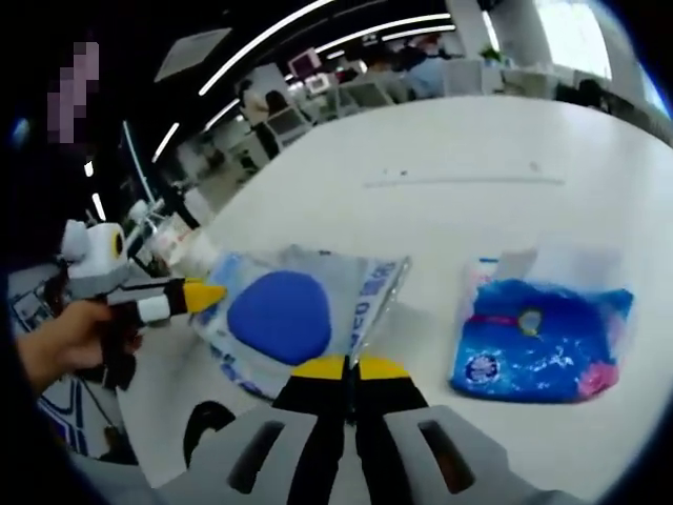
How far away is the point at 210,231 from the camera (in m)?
0.482

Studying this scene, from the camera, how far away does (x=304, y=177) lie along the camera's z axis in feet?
1.465

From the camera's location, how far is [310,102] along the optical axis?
2685mm

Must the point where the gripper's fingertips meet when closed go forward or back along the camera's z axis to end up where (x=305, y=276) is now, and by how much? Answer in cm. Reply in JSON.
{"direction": "forward", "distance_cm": 4.7}

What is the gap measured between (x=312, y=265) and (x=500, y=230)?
17.7cm

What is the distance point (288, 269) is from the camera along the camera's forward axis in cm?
20.0

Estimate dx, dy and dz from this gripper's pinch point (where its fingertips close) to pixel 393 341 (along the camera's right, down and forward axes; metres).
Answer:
(0.023, 0.006, 0.025)

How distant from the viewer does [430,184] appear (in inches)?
10.37

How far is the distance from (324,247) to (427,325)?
148 mm

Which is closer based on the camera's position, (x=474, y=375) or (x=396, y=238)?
(x=474, y=375)

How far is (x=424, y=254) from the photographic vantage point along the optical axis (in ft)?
0.643

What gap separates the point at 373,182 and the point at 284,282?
0.212m

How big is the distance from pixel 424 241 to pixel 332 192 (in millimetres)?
192

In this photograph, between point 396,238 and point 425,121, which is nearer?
point 396,238

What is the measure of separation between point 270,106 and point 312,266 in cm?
264.0

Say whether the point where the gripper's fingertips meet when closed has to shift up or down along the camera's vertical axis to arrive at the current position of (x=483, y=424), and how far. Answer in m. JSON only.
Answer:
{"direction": "down", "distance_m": 0.046}

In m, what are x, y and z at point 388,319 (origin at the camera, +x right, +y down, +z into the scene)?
(0.032, 0.048, 0.167)

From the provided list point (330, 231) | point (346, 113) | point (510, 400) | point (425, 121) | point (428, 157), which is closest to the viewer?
point (510, 400)

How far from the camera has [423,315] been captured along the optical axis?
6.20 inches

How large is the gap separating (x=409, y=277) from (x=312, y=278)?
0.081m

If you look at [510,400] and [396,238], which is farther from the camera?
[396,238]

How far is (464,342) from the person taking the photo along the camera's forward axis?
120 mm

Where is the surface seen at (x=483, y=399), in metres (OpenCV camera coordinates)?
(0.085, 0.089, 0.098)

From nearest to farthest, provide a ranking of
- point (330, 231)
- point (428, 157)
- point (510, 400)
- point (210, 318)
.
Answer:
point (510, 400)
point (210, 318)
point (330, 231)
point (428, 157)

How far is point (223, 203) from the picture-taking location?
3581 mm

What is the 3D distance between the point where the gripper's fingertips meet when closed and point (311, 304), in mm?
49

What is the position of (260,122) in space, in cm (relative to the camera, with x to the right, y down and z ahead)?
(-122.7, -190.7, 258.0)
